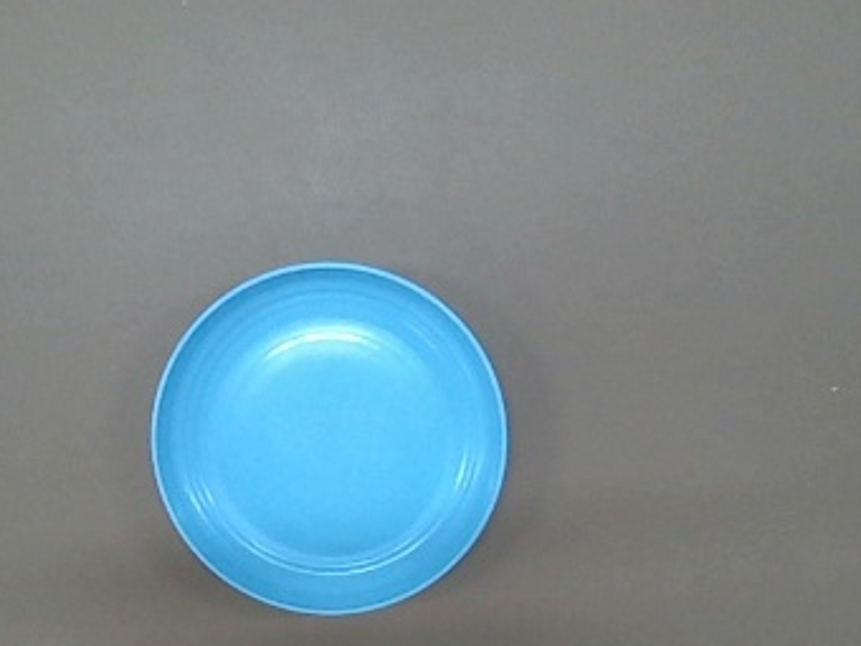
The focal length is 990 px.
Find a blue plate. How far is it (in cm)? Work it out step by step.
Pixel: (333, 429)
Edges: (153, 439), (505, 439)
Apparent size = 505 - 153 = 352 px
Real size ≈ 19.6 cm
Depth = focal length × real size / apparent size = 990 × 19.6 / 352 = 55.1 cm
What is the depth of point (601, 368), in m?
0.562
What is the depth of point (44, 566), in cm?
58.0
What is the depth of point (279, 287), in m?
0.539
